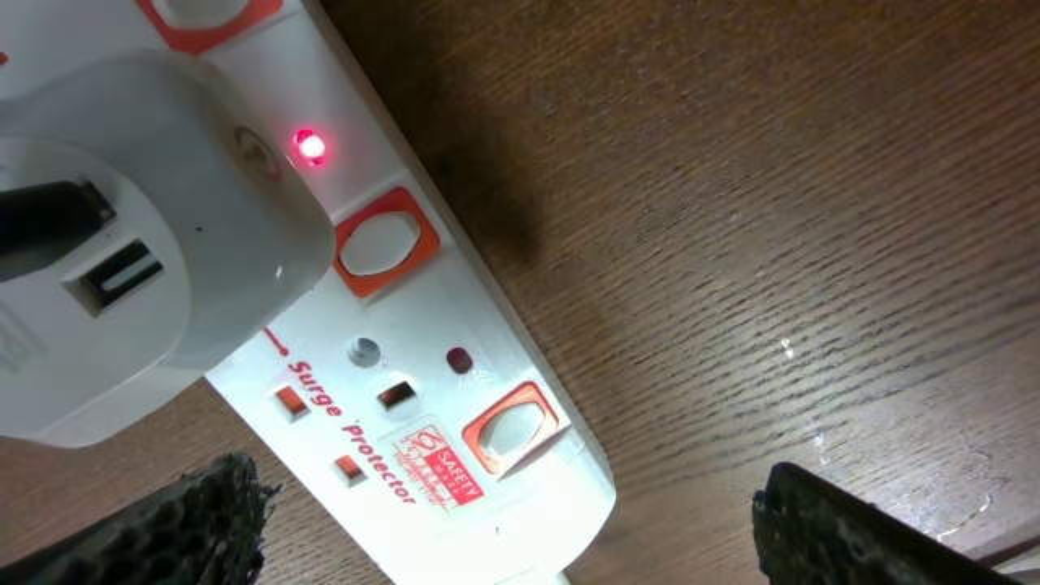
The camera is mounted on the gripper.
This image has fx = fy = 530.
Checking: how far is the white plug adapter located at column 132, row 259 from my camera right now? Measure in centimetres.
7.4 cm.
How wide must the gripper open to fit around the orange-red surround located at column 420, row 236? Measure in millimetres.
22 mm.
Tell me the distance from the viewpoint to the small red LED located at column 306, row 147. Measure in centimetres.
10.3 cm.
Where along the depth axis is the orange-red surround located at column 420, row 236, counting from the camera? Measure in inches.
4.5 in.
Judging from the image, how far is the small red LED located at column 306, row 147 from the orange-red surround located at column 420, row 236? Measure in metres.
0.028 m.
